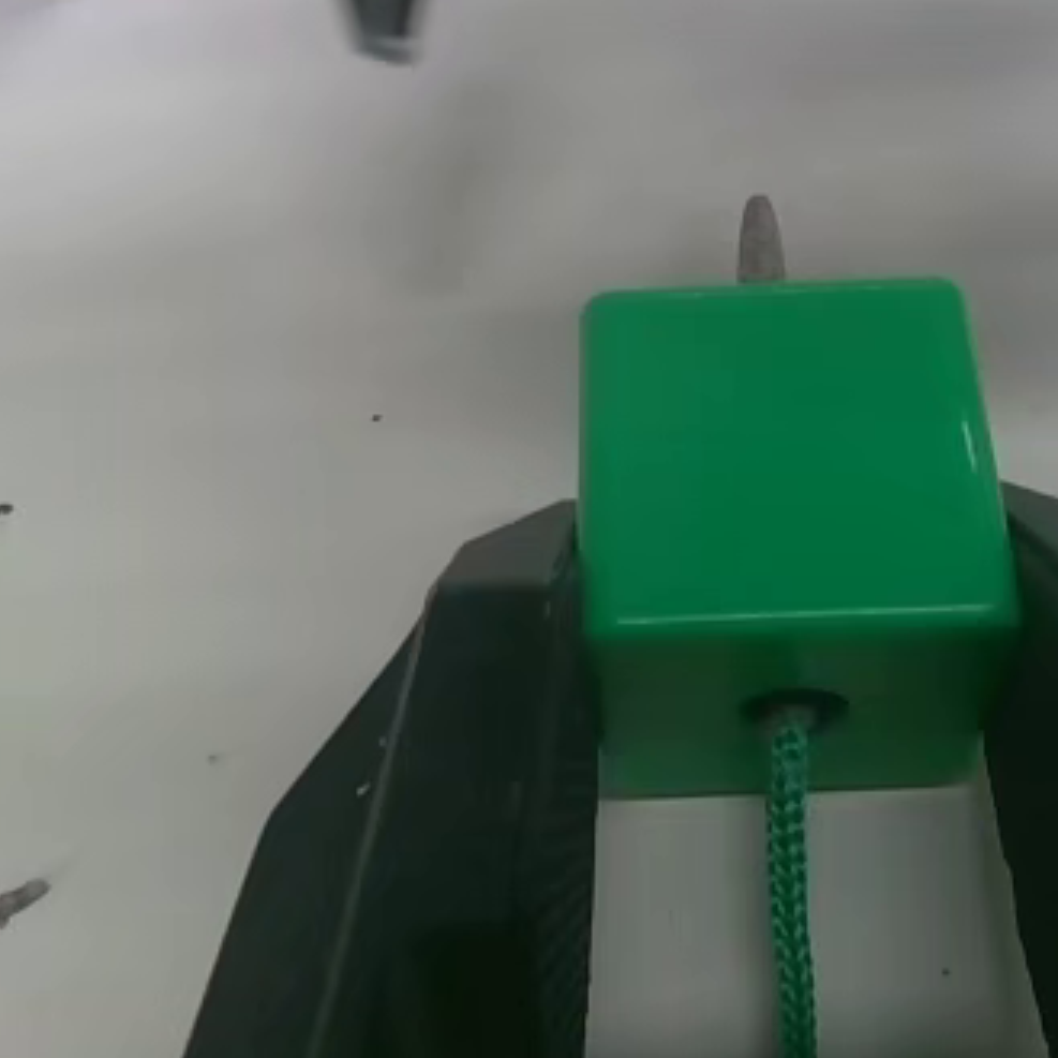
Query: I'm curious how wide the dark green block at pixel column 783, row 500 is. [meters] A rough figure will do. Answer in JSON.
Result: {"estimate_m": 0.03}
Query: Camera distance of the dark green block at pixel column 783, row 500 in meters? A rough figure will do. Answer in JSON.
Result: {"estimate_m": 0.08}
